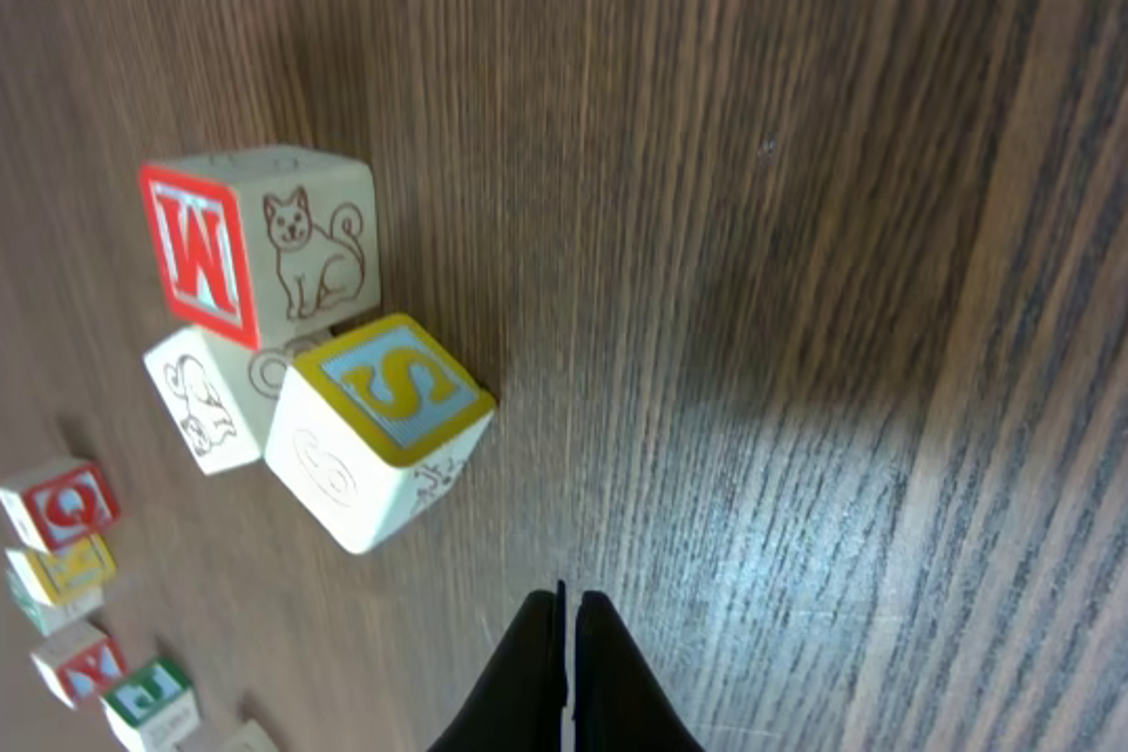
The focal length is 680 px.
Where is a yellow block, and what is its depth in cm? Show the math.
Position in the image: (381, 373)
Edge pixels: (346, 335), (449, 439)
Apparent size = sqrt((449 - 346)**2 + (439 - 335)**2) = 146 px
Physical size ~ 2.9 cm
Distance = focal length * physical size / apparent size = 680 * 2.9 / 146 = 13.5 cm
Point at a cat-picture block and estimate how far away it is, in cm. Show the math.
Position in the image: (262, 214)
Edge pixels: (160, 261), (374, 233)
Apparent size = sqrt((374 - 160)**2 + (261 - 233)**2) = 216 px
Physical size ~ 4.0 cm
Distance = focal length * physical size / apparent size = 680 * 4.0 / 216 = 12.6 cm
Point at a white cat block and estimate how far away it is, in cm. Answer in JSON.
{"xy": [214, 378], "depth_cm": 13.7}
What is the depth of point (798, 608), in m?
0.12
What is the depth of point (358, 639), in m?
0.21
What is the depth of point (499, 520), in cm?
15.2
